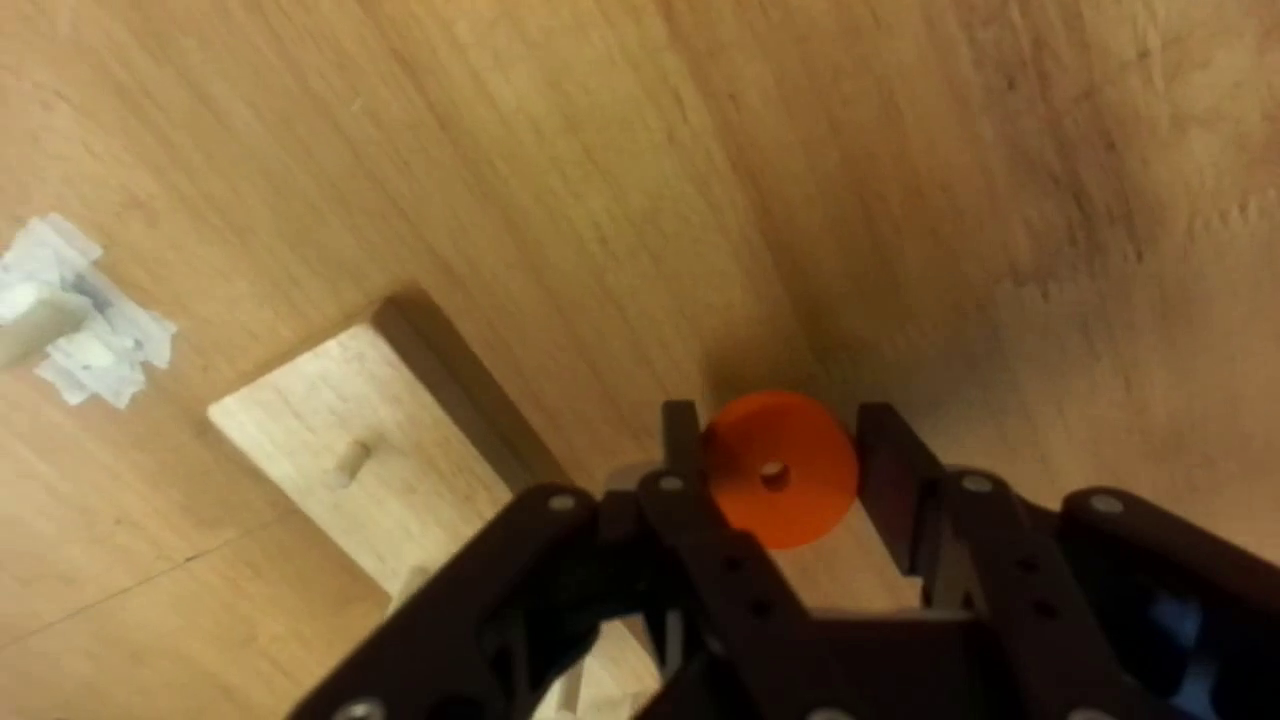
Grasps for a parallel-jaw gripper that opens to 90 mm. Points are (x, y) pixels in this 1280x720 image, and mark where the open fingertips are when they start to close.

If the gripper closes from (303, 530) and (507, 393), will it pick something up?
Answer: Yes

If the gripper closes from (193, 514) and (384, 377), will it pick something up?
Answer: No

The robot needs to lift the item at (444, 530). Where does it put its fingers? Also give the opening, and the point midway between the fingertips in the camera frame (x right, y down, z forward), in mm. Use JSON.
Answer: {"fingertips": [[281, 507], [507, 397]], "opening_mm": 76, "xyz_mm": [-65, 23, 187]}

